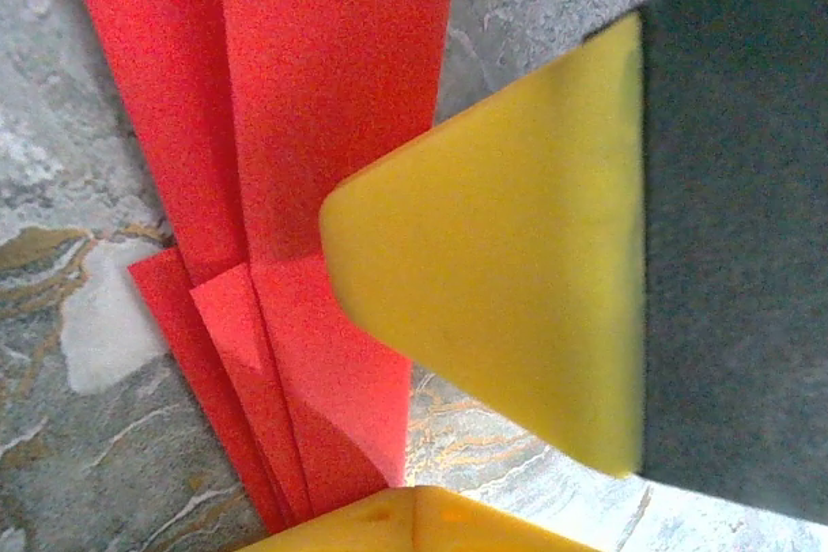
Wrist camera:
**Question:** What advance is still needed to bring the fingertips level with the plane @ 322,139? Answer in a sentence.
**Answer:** The axial distance from the jaws to the plane @ 322,139 is 12 millimetres.

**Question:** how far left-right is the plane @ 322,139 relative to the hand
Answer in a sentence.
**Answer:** The sideways correction needed to align the end effector with the plane @ 322,139 is 13 millimetres to the left.

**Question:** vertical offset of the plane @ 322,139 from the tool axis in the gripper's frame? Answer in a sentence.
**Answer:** In the tool frame, the up-or-down offset from the tool line to the plane @ 322,139 is 62 millimetres up.

